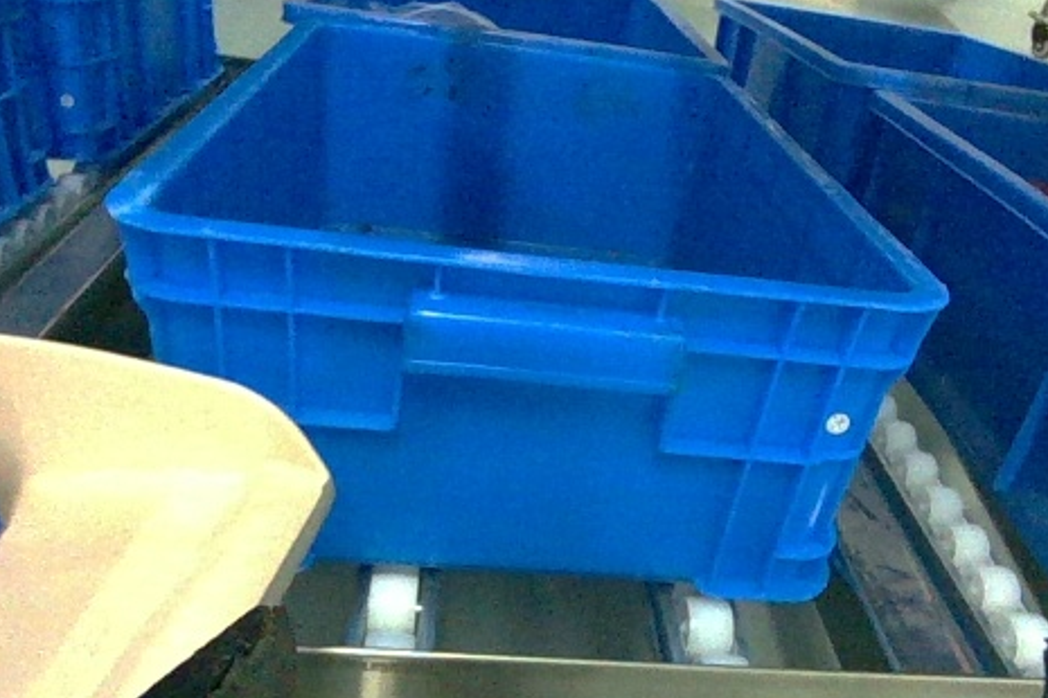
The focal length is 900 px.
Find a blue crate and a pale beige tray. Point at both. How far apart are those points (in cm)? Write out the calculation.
Blue crate: at (575, 320), depth ~ 33.3 cm
Pale beige tray: at (163, 500), depth ~ 28.3 cm
Offset across the image ~ 14.4 cm
Depth offset = 33.3 - 28.3 = 5.0 cm
Total distance = sqrt(offset across the image**2 + depth offset**2) = sqrt(14.4**2 + 5.0**2) = 15.2 cm
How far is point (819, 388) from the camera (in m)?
0.366
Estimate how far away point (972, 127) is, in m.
0.745
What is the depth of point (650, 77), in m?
0.722
